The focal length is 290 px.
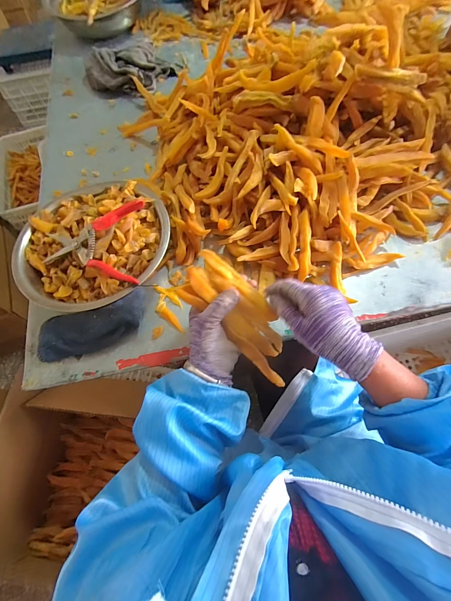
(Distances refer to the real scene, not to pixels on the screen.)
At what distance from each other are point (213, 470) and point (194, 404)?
0.259ft

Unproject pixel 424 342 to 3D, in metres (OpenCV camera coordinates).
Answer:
(0.631, 0.134, 0.911)

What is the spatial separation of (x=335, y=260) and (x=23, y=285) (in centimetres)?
51.2

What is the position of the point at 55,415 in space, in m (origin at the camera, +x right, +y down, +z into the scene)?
(-0.448, 0.303, 0.759)

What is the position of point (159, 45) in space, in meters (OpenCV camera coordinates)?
(-0.194, -0.746, 0.842)

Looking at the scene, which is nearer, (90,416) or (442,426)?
(442,426)

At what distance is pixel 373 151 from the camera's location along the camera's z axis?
506 mm

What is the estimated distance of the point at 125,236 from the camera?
48.2 cm

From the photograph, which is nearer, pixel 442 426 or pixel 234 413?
pixel 442 426

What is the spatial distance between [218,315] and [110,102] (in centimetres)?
70.4

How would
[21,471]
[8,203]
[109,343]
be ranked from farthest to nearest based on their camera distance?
[8,203], [21,471], [109,343]

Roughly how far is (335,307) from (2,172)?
5.939 ft

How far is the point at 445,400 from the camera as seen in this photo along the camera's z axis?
302 mm

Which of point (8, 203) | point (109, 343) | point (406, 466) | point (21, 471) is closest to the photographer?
point (406, 466)

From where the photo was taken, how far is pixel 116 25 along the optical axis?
86.1 cm

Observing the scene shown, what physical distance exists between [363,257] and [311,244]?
92 millimetres

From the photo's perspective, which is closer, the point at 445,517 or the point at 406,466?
the point at 445,517

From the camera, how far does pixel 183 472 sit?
0.33 meters

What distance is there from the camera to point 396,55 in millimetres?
446

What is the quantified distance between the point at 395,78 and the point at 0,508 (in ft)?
3.58

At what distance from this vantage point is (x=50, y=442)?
74.1 centimetres

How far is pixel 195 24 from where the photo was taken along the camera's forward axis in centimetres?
86.0

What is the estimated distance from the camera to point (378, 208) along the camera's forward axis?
525 millimetres
